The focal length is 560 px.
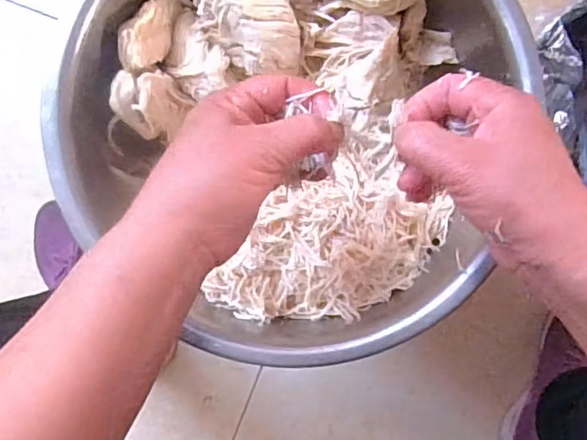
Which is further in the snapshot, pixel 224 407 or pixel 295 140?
pixel 224 407

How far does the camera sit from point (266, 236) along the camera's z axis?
0.404 metres

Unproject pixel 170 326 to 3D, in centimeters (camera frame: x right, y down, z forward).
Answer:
(-5.9, 5.1, 27.7)

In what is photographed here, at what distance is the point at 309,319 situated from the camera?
1.399 ft

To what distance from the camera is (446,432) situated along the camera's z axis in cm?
68.6

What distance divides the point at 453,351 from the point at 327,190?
373 mm

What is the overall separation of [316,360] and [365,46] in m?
0.232

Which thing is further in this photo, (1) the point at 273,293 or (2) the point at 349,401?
(2) the point at 349,401

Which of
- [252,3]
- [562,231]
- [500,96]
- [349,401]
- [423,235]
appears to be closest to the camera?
[562,231]

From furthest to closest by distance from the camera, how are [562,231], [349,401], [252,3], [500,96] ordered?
1. [349,401]
2. [252,3]
3. [500,96]
4. [562,231]

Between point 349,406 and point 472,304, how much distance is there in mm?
197

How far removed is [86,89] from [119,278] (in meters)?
0.198

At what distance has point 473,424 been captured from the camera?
680 mm

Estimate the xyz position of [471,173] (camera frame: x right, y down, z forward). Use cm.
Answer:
(8.1, -2.1, 25.2)

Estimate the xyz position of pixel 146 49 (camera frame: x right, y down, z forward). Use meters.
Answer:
(-0.105, -0.123, 0.407)

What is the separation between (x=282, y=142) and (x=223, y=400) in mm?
525

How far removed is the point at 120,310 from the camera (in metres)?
0.257

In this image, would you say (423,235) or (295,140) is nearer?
(295,140)

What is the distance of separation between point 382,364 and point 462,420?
11.6 centimetres

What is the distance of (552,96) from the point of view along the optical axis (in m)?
0.472

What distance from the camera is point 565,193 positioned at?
0.802ft

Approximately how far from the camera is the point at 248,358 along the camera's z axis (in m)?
0.385

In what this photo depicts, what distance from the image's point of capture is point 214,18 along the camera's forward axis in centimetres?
40.6
